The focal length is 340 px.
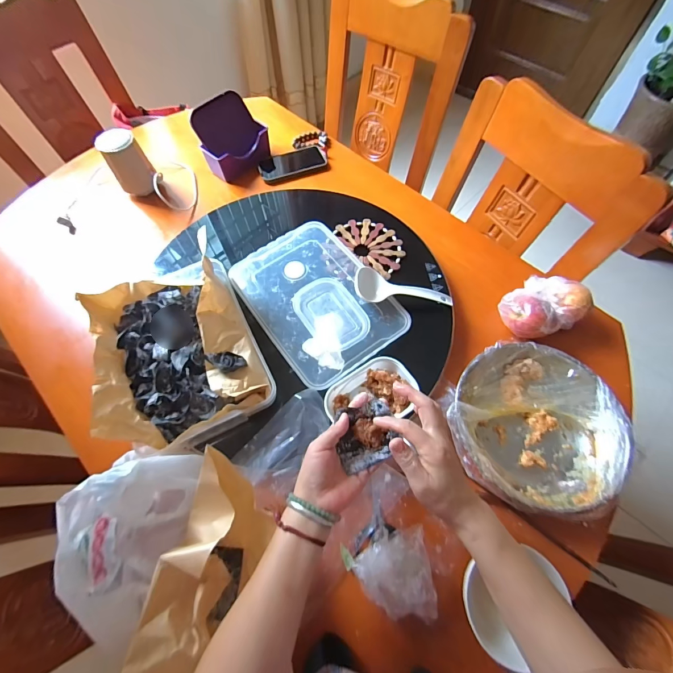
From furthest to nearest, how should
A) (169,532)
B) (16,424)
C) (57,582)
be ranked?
(16,424) > (169,532) > (57,582)

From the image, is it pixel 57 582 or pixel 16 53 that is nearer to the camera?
pixel 57 582

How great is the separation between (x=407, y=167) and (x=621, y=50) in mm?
1704

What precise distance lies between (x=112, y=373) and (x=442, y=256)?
69.8 centimetres

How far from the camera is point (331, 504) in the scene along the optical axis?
0.397 meters

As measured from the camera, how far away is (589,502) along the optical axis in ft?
1.612

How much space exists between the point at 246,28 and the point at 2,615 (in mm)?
2422

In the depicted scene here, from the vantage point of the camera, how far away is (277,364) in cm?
62.2

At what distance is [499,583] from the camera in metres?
0.341

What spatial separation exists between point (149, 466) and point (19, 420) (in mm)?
603

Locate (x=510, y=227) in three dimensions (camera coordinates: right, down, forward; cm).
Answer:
(40.8, -25.5, 79.1)

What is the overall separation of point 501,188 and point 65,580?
1.015 m

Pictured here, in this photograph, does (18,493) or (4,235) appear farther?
(18,493)

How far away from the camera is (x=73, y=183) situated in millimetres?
989

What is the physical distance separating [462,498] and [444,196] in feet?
2.574

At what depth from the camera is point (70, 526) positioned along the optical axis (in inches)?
16.61

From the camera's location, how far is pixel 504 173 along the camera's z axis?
76.0cm

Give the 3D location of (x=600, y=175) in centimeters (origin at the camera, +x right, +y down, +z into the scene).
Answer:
(46.9, -28.5, 60.1)

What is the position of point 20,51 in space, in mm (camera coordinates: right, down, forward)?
(-980, -883, 1048)

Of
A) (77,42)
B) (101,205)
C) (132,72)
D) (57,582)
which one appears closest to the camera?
(57,582)

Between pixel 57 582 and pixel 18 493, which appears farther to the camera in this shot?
pixel 18 493

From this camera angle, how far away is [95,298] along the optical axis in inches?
24.08

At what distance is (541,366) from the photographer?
0.609 m
